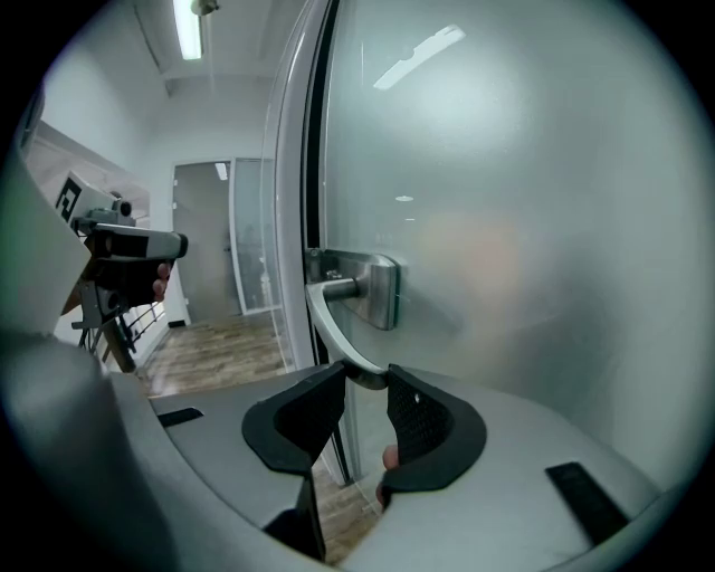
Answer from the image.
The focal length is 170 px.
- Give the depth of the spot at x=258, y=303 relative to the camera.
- Approx. 224.0 cm.
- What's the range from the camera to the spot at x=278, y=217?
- Approx. 23.1 cm.
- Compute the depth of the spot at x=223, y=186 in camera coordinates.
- Approx. 169.6 cm.
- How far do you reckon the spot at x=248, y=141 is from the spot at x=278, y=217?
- Approx. 269.3 cm.
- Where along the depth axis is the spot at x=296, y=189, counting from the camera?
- Approx. 22.6 cm.
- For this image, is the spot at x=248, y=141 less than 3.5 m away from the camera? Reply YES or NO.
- YES.
